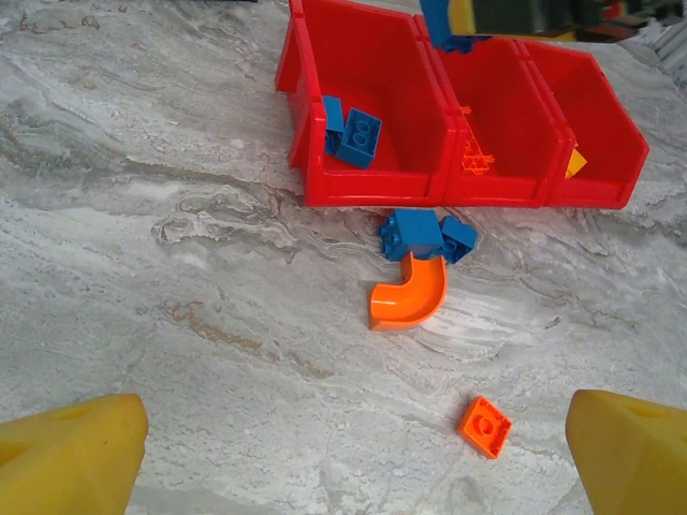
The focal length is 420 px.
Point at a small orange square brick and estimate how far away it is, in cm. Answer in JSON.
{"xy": [483, 426], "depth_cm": 30.8}
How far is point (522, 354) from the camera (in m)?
0.359
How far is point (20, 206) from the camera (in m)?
0.274
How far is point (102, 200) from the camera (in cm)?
29.4
